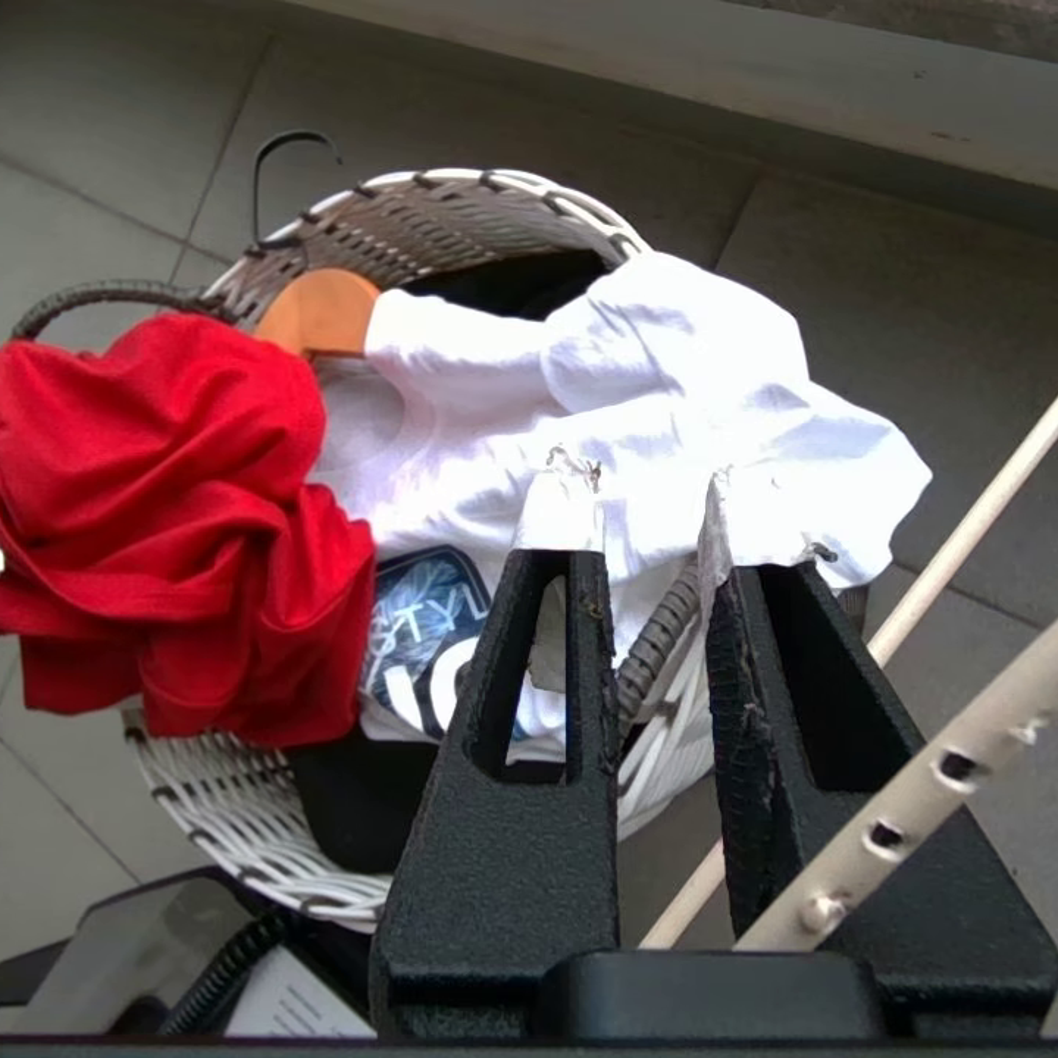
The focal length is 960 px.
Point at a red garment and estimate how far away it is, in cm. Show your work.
Location: (178, 592)
Edges: (69, 353), (195, 732)
Apparent size = √((195 − 69)² + (732 − 353)²) = 399 px
Real size ≈ 17.0 cm
Distance from the camera = focal length × real size ÷ apparent size = 960 × 17.0 ÷ 399 = 40.9 cm
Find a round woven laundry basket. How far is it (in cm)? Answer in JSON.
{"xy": [426, 222], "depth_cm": 46.4}
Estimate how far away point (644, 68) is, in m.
0.68
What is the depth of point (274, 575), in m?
0.38
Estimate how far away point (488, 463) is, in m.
0.39
